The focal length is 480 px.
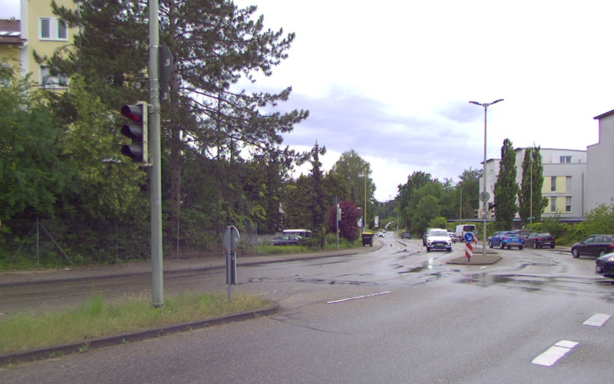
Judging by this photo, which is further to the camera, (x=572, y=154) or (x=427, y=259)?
(x=572, y=154)

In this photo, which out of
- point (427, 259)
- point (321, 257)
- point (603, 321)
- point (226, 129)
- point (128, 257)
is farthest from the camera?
point (427, 259)

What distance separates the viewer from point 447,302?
9.76 meters

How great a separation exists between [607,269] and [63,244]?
18.3 m

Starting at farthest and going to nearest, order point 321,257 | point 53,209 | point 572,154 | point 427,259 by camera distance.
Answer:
point 572,154
point 427,259
point 321,257
point 53,209

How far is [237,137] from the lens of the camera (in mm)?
22284

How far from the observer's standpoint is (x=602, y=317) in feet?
27.5

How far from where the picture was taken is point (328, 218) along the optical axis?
1582 inches

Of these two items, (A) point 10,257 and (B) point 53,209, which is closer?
(A) point 10,257

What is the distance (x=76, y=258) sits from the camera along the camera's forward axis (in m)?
16.6

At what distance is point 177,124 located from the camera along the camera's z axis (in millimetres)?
18999

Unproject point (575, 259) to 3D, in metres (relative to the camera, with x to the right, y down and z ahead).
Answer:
(14.48, 3.53, 26.69)

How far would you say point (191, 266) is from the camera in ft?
64.8

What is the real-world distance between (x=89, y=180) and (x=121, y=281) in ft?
11.1

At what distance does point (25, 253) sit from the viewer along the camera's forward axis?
15420mm

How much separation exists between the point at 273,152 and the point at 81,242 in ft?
28.4

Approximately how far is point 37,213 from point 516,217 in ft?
226

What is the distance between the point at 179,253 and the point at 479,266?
12757 mm

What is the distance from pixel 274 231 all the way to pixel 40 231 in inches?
1470

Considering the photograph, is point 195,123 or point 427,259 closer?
point 195,123

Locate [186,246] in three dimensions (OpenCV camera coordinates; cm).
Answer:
(-544, 234, 2130)

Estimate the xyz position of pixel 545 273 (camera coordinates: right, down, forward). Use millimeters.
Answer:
(8399, 2783, 17401)

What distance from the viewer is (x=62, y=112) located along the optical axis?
22055 millimetres
